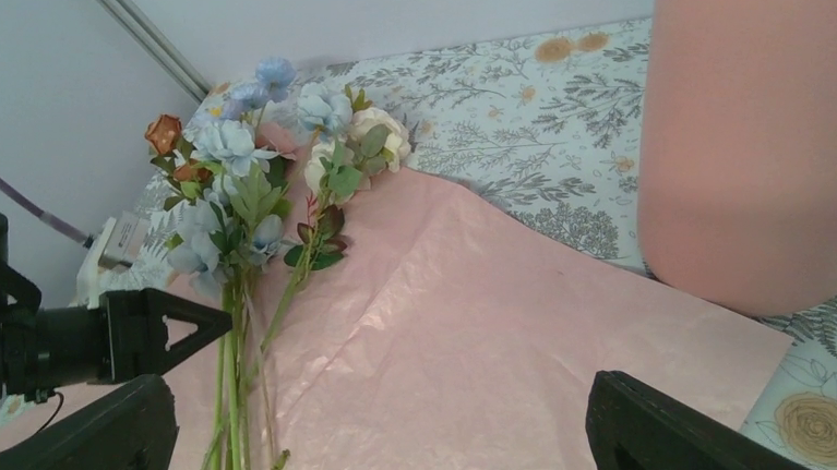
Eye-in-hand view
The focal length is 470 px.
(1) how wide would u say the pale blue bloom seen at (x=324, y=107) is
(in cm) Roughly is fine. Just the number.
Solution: 6
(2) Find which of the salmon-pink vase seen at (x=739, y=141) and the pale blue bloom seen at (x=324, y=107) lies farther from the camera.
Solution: pale blue bloom
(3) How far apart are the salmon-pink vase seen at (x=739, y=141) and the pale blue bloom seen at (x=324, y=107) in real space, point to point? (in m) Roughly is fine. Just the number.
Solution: 0.35
